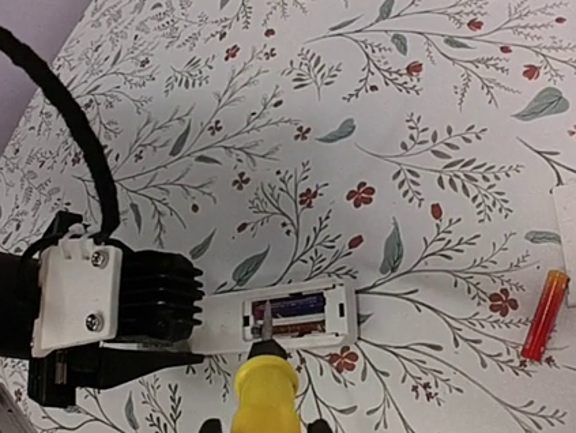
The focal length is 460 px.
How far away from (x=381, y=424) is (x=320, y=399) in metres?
0.04

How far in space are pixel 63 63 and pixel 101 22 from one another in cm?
8.3

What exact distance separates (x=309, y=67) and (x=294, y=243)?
0.14m

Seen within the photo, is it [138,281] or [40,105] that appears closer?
[138,281]

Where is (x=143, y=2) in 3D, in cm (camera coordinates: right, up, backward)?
(-18.2, 27.4, -53.0)

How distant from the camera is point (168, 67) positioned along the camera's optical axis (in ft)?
1.42

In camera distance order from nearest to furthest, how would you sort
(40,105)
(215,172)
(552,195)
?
(552,195), (215,172), (40,105)

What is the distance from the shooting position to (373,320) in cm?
24.0

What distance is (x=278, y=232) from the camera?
0.29 m

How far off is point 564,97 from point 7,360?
0.52 metres

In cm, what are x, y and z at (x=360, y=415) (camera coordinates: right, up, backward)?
(3.8, -10.3, -22.4)

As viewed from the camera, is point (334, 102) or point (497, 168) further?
point (334, 102)

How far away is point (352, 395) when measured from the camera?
0.755ft

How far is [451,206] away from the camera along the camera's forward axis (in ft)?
0.79

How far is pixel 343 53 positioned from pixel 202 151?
13.2 cm

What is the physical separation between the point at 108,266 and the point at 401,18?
0.861 feet

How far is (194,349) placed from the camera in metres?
0.27

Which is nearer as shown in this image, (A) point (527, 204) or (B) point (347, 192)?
(A) point (527, 204)

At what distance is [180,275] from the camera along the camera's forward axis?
0.17m

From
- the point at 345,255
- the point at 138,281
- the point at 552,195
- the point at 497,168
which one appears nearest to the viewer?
the point at 138,281

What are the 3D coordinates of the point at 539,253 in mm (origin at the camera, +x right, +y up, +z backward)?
(126, -19, -208)

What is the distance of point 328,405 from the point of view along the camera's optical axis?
23.4cm

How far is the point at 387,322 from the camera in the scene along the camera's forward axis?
0.777 feet
